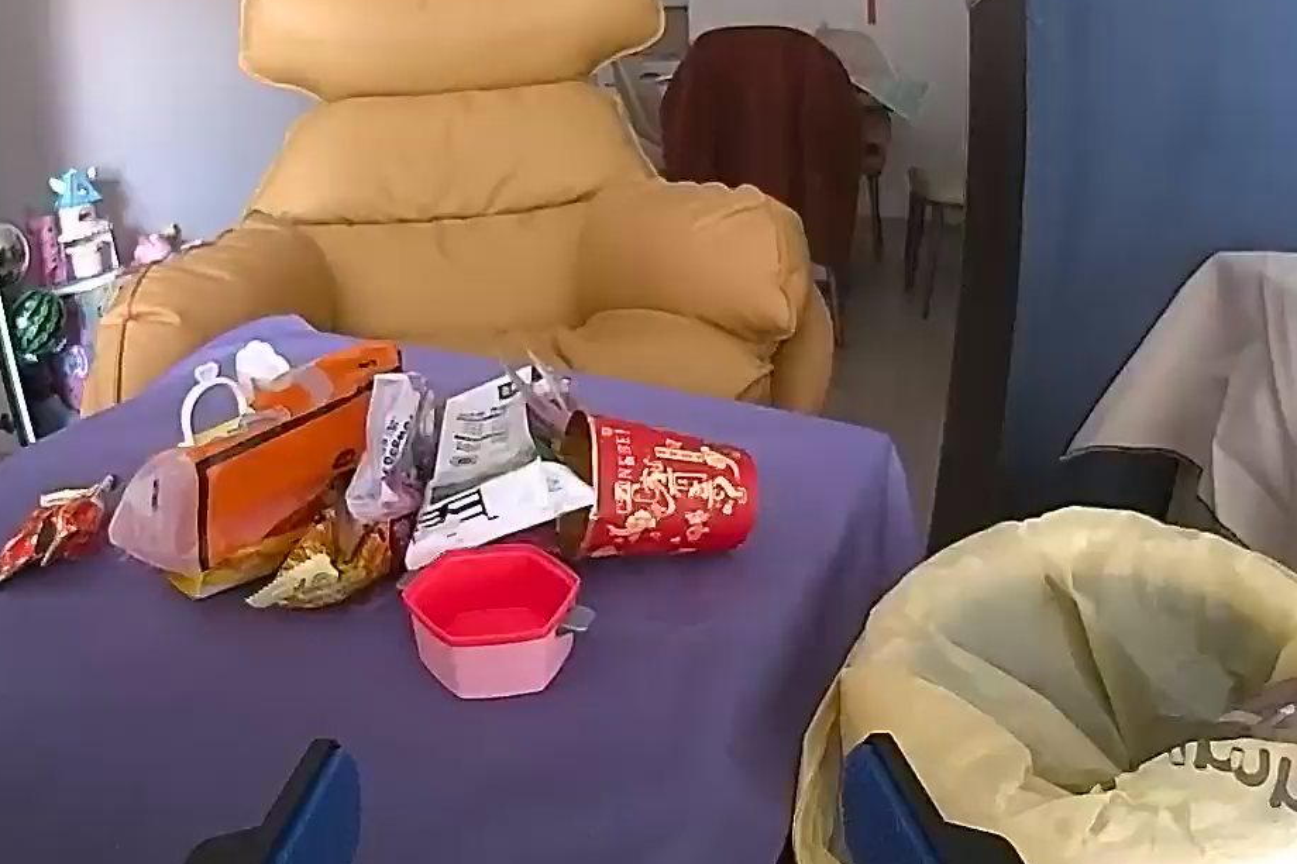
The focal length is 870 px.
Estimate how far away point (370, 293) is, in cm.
109.1
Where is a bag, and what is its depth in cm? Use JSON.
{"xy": [1058, 670], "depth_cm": 36.4}
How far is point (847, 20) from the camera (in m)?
3.793
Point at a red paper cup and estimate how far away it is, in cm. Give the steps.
Location: (673, 492)
Endpoints: (656, 553), (663, 431)
Span in pixels = sqrt((663 - 656)**2 + (553 - 431)**2) = 122 px
Real span ~ 5.6 cm
Distance from the camera = focal length * real span / span in pixels = 870 * 5.6 / 122 = 39.9 cm
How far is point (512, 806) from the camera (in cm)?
28.9
